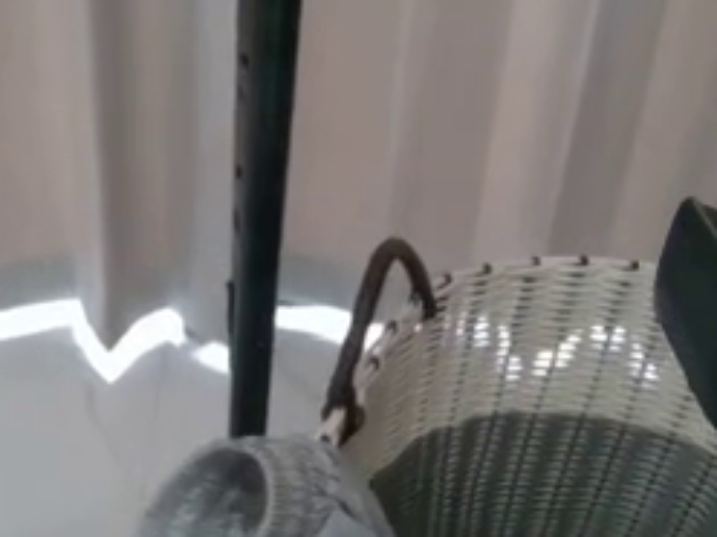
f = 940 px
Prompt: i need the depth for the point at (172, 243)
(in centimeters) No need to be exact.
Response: approximately 125 centimeters

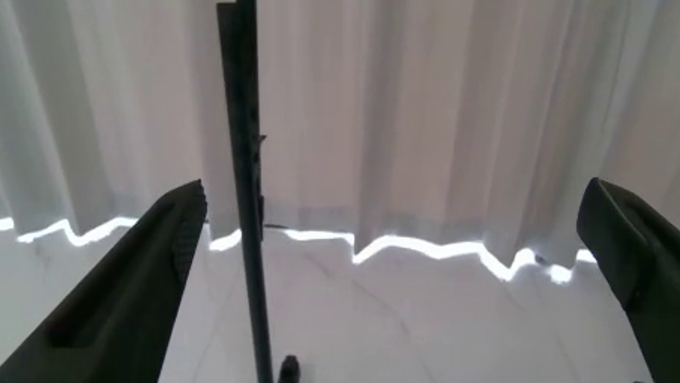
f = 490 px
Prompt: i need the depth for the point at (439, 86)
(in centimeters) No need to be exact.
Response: approximately 118 centimeters

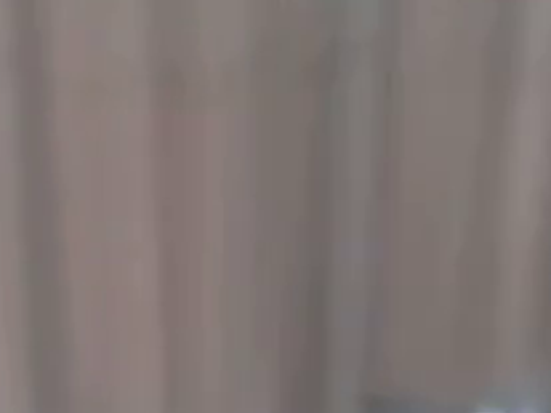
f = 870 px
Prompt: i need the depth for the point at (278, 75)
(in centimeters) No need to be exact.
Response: approximately 144 centimeters

